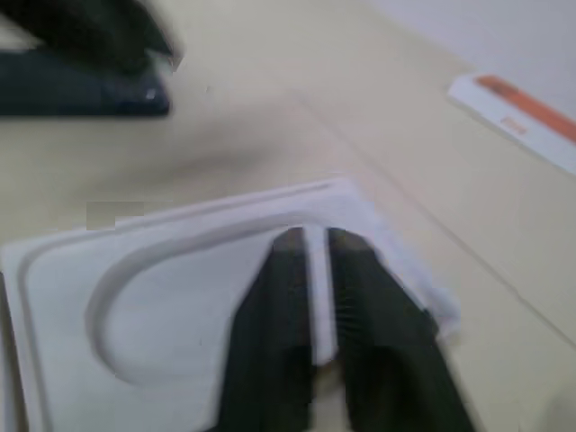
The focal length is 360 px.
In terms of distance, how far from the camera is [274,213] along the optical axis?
0.682ft

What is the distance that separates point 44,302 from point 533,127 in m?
0.493

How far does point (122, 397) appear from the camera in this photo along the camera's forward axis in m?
0.121

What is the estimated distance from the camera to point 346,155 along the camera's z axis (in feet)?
0.917

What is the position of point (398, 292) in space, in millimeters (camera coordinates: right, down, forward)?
(22, 15, 69)

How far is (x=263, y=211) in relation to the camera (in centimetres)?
20.7

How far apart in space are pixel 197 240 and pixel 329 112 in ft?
0.655

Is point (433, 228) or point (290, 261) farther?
point (433, 228)

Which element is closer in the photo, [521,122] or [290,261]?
[290,261]

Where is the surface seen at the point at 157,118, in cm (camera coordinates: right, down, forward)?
(-9.1, -7.0, 25.5)

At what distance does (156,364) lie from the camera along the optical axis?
5.22 inches

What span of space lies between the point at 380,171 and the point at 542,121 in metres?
0.298

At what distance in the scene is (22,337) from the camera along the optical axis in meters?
0.128

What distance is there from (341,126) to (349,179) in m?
0.077

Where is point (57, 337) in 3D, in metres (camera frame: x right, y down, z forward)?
(-0.085, 0.046, 0.131)

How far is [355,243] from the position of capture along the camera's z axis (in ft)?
0.274

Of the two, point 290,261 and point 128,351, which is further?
point 128,351

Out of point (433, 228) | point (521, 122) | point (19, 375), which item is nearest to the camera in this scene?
point (19, 375)

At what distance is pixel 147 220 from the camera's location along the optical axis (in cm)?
18.1

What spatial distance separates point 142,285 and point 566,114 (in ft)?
1.821

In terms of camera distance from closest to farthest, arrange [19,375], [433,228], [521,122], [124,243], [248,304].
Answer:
[248,304]
[19,375]
[124,243]
[433,228]
[521,122]

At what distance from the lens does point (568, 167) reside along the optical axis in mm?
365

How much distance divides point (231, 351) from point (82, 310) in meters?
0.107
